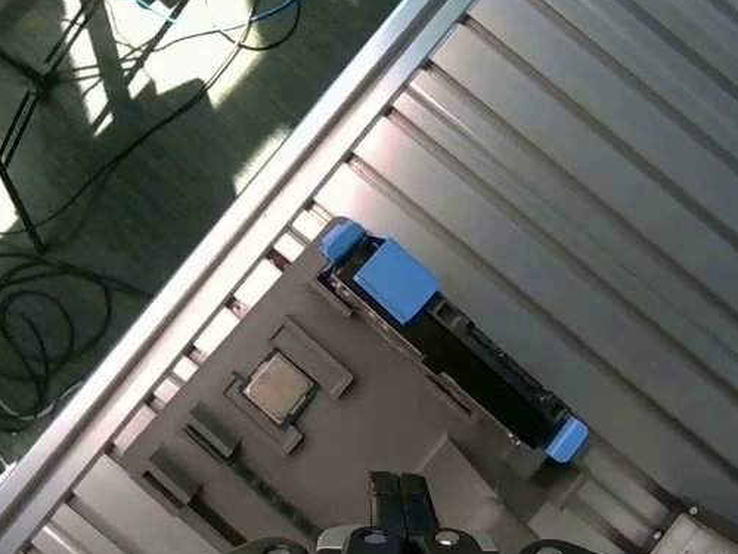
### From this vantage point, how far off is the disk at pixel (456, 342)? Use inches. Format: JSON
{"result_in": 8.7}

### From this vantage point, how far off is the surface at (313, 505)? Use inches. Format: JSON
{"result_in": 14.2}

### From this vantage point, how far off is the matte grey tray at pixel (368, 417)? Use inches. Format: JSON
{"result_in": 14.3}

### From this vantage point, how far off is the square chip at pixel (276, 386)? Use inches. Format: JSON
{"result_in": 13.9}

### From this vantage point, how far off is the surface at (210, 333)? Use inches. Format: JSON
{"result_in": 14.5}

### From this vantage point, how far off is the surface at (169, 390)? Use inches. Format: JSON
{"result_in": 14.4}

